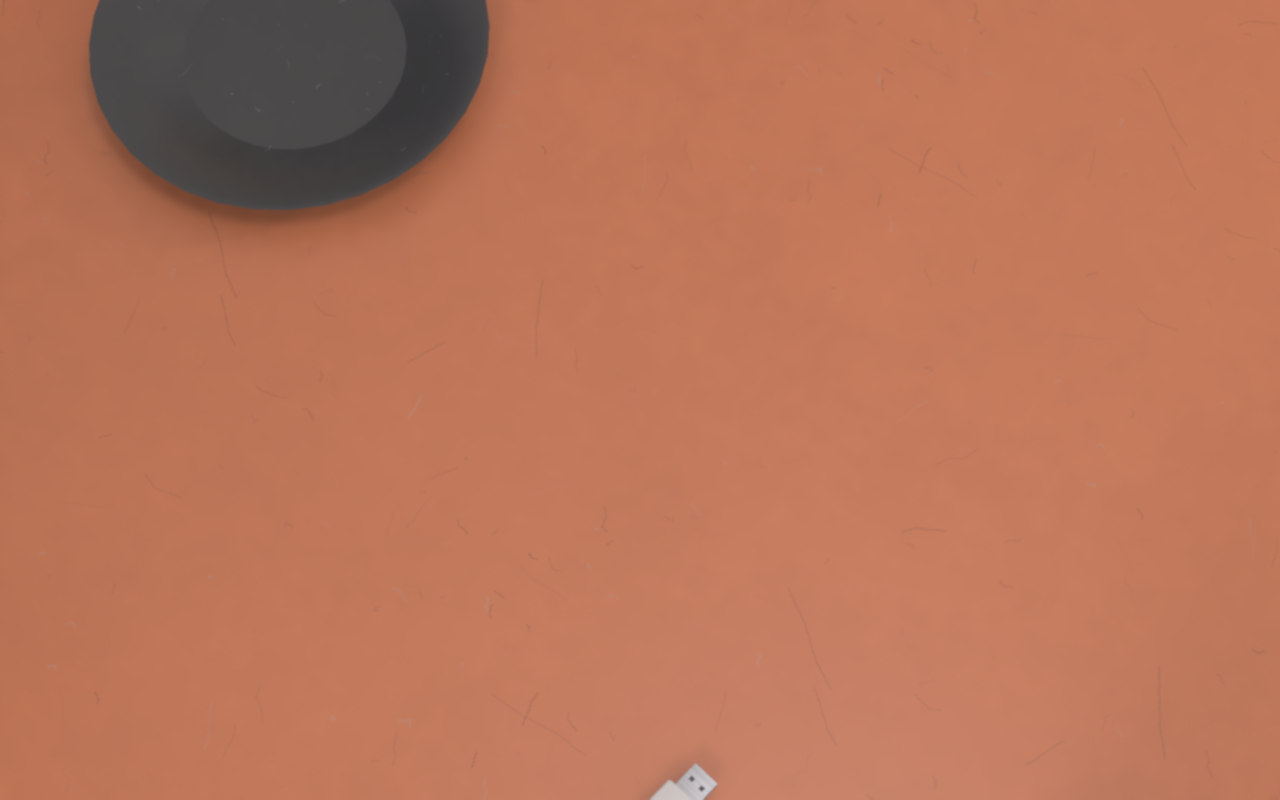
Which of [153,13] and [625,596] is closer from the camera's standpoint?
[625,596]

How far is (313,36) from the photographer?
84.4cm

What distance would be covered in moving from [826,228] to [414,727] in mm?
282

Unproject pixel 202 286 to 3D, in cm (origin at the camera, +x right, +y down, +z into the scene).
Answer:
(-19.0, -4.9, 79.8)

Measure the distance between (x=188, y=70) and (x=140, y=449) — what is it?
0.602 ft

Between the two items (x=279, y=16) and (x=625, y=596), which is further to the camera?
(x=279, y=16)

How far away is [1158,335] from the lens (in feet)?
2.610

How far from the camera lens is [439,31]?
2.749 feet

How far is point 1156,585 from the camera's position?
0.751 meters

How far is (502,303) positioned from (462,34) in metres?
0.130

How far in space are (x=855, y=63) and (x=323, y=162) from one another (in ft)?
0.810

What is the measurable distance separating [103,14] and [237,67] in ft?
0.209

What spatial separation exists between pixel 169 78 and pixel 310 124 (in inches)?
2.69

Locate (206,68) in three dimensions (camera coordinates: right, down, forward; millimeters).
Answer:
(-197, -151, 837)

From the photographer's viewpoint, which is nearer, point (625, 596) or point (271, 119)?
point (625, 596)

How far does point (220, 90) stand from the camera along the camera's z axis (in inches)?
32.76

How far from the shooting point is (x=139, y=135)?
808 mm

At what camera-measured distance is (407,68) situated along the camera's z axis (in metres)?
0.837

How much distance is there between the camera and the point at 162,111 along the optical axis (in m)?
0.820

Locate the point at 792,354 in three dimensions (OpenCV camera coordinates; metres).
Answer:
(0.065, -0.020, 0.789)

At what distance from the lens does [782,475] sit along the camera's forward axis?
2.519 ft
